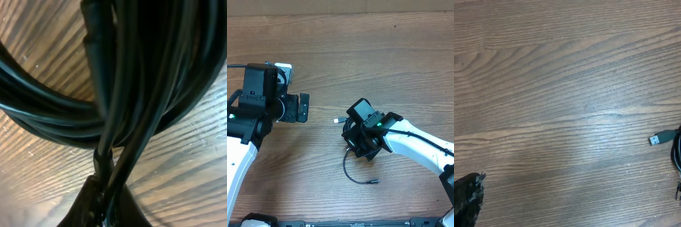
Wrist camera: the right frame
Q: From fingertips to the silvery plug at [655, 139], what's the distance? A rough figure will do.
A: My estimate: 23 centimeters.
